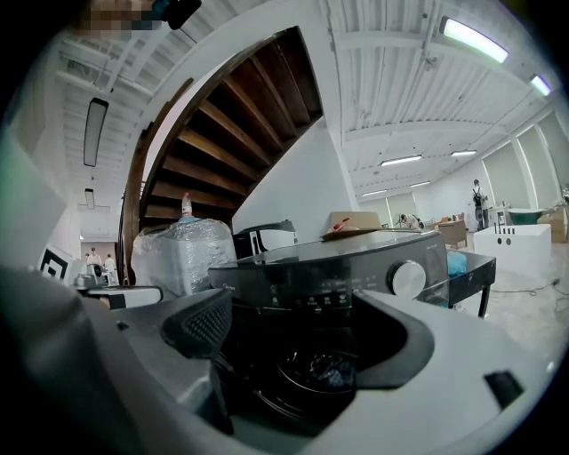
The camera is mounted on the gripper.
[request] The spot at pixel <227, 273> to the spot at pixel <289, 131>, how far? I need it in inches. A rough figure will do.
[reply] It's about 71 inches.
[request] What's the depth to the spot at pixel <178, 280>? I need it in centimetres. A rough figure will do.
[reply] Maybe 51 centimetres.
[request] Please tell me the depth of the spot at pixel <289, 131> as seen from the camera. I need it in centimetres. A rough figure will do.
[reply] That's 150 centimetres.
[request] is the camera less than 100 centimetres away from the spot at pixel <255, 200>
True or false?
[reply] False.
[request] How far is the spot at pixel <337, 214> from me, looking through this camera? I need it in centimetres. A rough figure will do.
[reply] 154 centimetres from the camera.
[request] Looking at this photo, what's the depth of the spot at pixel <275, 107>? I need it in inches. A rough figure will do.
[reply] The depth is 44 inches.
